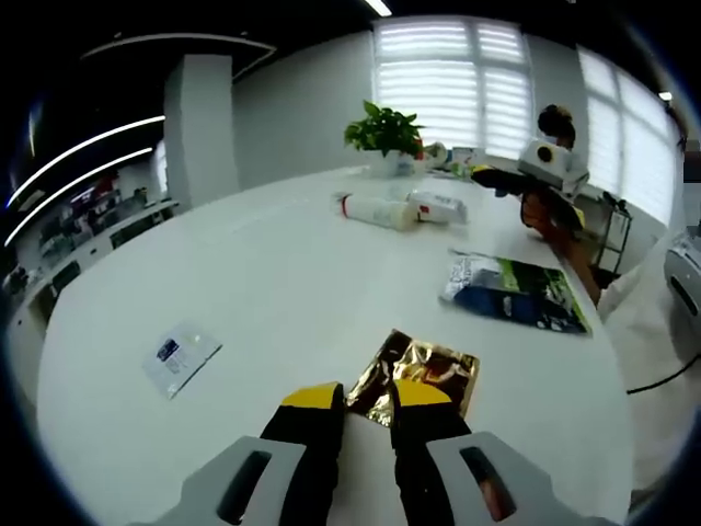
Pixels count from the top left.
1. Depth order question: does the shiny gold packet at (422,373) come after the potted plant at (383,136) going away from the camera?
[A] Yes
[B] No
B
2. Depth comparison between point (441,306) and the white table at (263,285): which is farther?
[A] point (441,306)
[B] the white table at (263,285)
B
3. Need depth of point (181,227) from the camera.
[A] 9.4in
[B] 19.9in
B
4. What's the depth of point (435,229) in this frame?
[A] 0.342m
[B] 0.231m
A
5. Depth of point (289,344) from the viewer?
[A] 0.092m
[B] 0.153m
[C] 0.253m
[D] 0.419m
B
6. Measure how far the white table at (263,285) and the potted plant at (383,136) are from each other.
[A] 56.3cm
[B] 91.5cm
B
